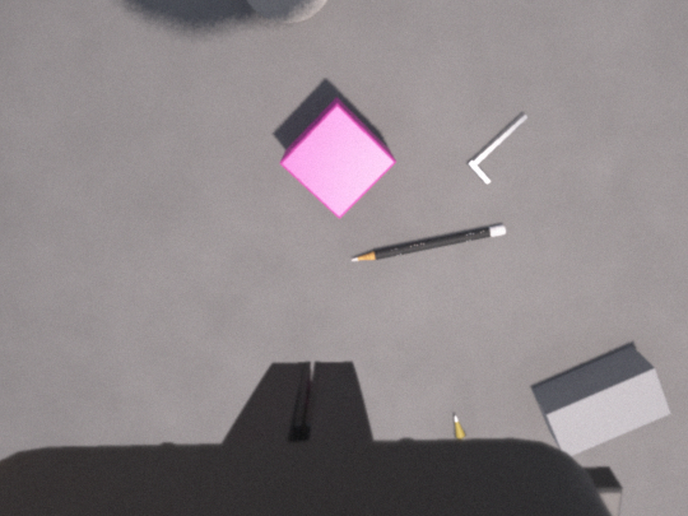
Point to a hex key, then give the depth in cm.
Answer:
(492, 147), 44.5 cm

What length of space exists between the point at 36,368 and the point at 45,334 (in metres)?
0.032

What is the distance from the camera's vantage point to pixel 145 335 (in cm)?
49.6

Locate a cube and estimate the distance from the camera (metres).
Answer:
(338, 158), 0.396 metres

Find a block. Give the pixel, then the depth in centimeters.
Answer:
(602, 400), 47.9 centimeters

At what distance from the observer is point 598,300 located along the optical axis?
1.617ft

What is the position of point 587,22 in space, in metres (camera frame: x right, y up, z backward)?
(0.177, 0.170, -0.421)

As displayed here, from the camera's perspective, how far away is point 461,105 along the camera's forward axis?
43.9cm

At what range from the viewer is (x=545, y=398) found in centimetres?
50.0

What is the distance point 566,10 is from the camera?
41.8cm

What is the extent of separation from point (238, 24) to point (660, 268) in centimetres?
38.0

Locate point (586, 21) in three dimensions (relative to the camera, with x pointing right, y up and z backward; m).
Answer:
(0.175, 0.171, -0.420)

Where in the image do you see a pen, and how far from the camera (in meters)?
(433, 243), 0.466 meters

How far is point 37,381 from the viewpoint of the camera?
50.7 centimetres

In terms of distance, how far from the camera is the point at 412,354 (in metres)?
0.506

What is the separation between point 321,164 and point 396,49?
0.106 m

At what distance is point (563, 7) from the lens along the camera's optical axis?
0.417 m
